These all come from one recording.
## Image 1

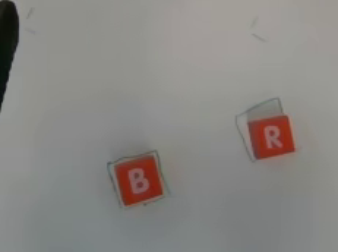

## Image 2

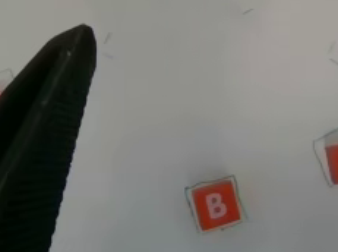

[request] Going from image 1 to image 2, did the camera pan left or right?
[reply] Left
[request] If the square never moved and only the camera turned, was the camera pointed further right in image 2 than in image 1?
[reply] No
